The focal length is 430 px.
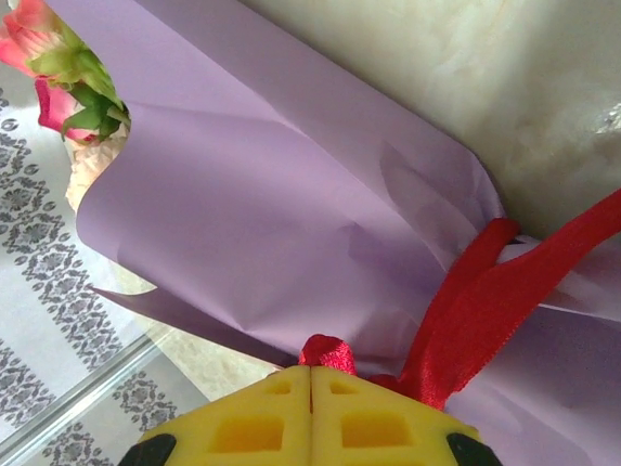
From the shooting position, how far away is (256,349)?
173 millimetres

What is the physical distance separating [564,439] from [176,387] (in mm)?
820

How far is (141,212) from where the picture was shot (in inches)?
7.95

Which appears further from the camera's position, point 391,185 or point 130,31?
point 130,31

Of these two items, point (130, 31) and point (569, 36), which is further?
point (130, 31)

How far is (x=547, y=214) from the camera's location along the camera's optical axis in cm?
14.6

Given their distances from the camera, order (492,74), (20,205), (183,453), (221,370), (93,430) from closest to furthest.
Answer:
(183,453)
(492,74)
(20,205)
(221,370)
(93,430)

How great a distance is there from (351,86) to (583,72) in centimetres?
7.1

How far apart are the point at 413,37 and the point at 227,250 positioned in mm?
111

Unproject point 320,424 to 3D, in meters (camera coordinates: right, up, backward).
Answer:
(0.002, -0.030, -0.067)

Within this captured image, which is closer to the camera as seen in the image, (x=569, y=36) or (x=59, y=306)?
(x=569, y=36)

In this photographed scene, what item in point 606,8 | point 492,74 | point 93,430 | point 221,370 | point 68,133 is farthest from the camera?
point 93,430

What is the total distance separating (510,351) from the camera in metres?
0.12

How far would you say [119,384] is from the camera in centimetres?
81.2

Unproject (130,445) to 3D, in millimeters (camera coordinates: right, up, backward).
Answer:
(-320, -379, -752)

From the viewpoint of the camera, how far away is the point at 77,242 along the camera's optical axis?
578 mm

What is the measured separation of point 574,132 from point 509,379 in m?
0.07

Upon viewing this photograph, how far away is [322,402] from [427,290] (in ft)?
0.28

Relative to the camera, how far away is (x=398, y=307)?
14.8 centimetres

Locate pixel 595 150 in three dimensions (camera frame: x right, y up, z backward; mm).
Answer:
(84, 25, -125)

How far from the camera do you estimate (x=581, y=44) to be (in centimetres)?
11.4

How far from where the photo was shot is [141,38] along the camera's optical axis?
0.17m

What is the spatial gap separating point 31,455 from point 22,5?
2.492 feet
